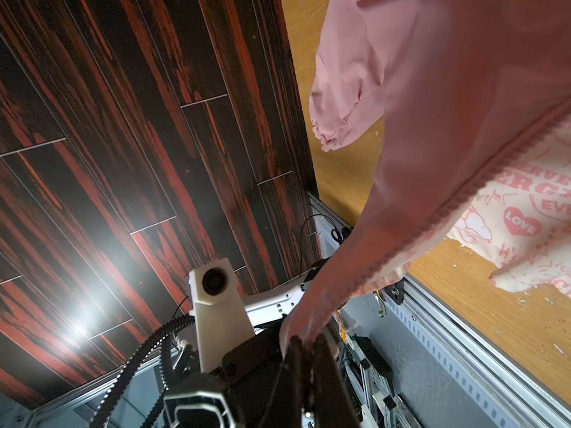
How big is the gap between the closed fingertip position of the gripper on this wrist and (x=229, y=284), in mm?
127

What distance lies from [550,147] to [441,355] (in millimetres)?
364

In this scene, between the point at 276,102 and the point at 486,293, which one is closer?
the point at 486,293

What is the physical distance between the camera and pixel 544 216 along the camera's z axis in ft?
0.600

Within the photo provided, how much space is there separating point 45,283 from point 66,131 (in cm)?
34.8

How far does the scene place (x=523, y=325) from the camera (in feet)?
0.765

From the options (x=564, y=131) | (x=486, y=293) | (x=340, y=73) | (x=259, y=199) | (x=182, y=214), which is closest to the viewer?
(x=564, y=131)

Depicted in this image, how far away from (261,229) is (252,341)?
572mm

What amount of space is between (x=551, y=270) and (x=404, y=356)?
451 mm

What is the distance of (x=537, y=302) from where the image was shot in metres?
0.212

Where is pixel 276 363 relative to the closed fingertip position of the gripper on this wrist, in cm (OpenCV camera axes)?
(-1.4, 5.8, 9.1)

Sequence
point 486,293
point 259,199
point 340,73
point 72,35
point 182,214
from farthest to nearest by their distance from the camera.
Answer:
point 259,199 → point 182,214 → point 72,35 → point 340,73 → point 486,293

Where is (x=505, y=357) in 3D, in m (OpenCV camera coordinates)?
(0.264, 0.161, 0.266)

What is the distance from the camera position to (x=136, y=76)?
1.728ft

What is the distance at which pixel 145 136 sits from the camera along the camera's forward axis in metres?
0.570

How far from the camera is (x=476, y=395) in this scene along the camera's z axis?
33.2cm

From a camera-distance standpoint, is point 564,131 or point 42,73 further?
point 42,73

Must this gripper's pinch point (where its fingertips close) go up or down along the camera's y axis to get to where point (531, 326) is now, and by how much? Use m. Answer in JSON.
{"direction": "down", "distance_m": 0.059}

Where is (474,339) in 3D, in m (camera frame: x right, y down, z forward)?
(0.255, 0.158, 0.303)

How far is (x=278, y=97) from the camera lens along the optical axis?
2.062 feet

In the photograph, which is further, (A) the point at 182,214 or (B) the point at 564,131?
(A) the point at 182,214

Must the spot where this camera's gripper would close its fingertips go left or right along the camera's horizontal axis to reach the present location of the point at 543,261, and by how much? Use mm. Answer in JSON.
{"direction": "right", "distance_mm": 177}

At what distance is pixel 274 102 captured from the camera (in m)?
0.630

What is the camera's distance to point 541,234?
0.189m

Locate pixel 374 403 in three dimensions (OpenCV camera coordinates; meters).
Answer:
(0.310, 0.618, 0.814)

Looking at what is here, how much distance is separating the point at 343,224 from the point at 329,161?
0.152 metres

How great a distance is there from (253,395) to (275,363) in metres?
0.024
